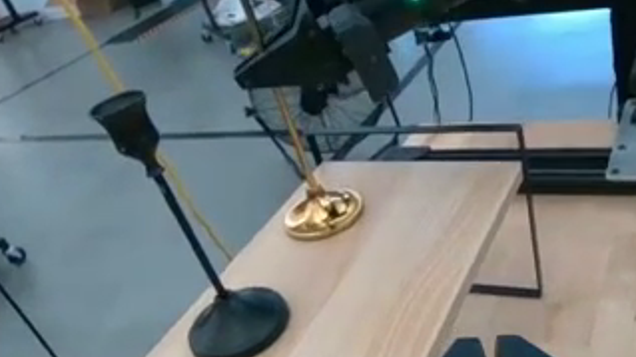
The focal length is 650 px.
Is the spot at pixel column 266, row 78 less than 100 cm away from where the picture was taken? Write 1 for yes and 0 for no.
1

